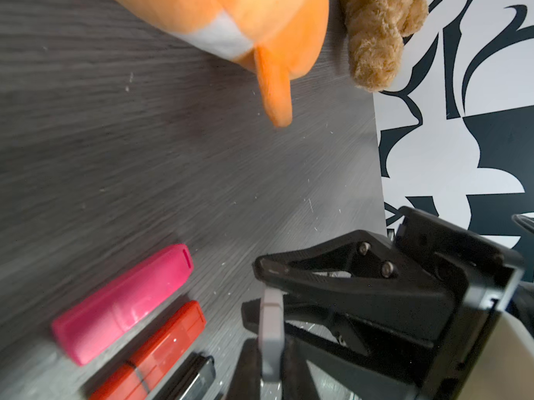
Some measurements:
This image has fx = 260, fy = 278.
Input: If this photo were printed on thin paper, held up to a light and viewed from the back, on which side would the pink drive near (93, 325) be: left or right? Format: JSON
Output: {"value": "right"}
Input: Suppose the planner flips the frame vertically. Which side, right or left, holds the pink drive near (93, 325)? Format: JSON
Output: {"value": "left"}
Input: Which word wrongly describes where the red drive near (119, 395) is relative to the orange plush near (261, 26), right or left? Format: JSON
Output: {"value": "right"}
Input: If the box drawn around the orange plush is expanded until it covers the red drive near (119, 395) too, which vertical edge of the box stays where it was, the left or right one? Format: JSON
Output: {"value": "right"}
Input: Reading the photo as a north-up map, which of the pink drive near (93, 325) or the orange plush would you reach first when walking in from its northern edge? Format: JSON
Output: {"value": "the orange plush"}
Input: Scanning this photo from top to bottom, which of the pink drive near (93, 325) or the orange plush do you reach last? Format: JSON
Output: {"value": "the pink drive"}
